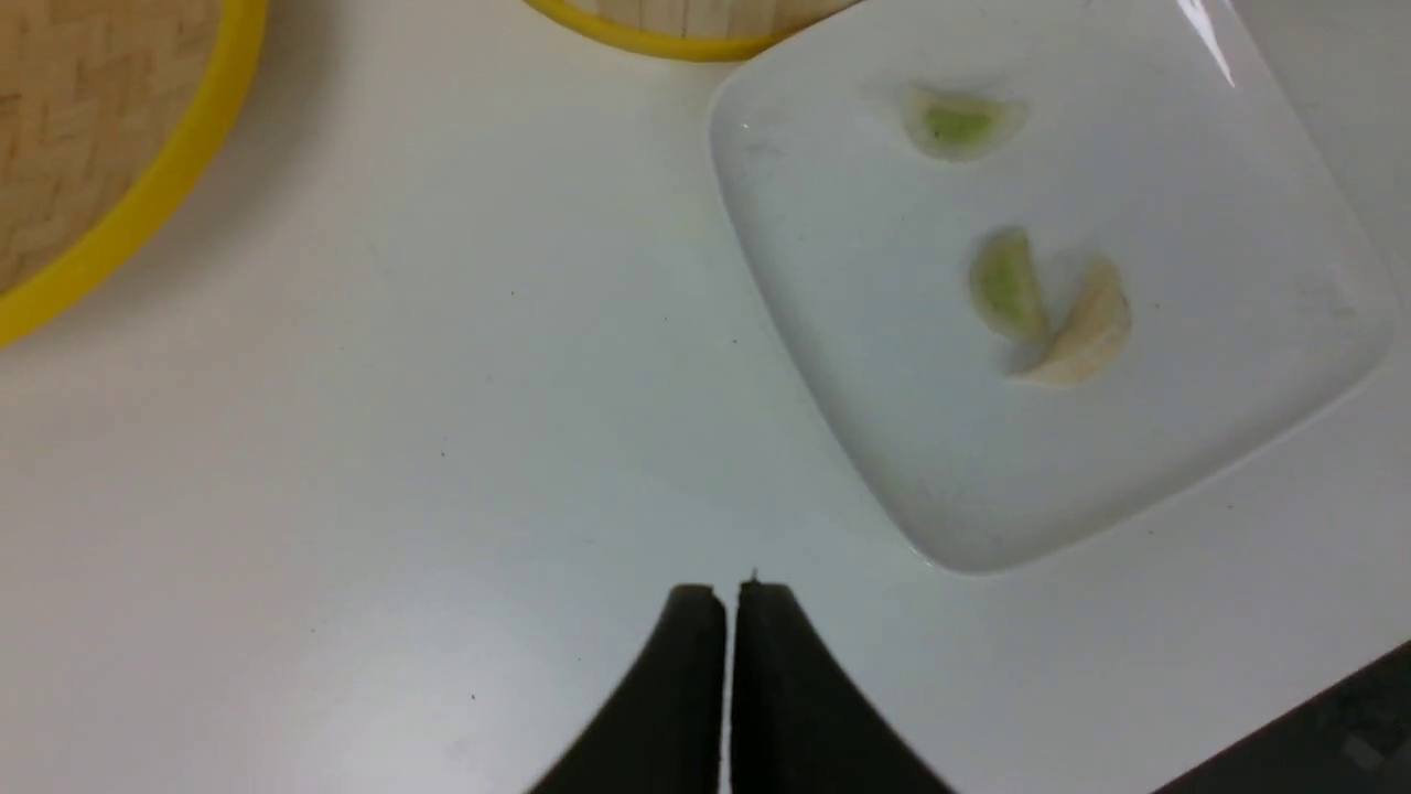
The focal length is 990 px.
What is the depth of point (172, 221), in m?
0.401
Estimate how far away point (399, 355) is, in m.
0.400
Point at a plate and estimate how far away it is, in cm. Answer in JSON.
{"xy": [1214, 365], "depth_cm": 41.8}
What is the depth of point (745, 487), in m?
0.402
